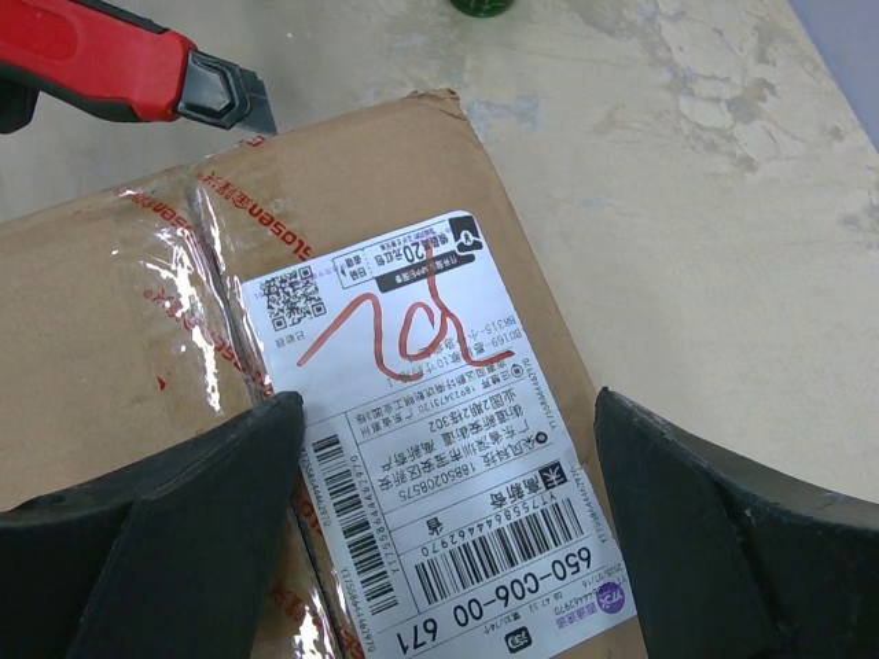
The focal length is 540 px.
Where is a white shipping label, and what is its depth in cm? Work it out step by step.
Pixel: (469, 536)
Edge pixels: (312, 499), (559, 414)
Span in the image = sqrt((559 - 312)**2 + (499 - 414)**2) = 261 px
True span ~ 7.6 cm
Distance from the camera = focal length * true span / span in the image = 540 * 7.6 / 261 = 15.7 cm
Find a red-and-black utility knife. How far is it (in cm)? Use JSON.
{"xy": [89, 54], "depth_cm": 17.2}
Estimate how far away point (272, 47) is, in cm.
39.0
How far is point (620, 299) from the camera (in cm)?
36.7
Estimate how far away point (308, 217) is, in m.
0.167
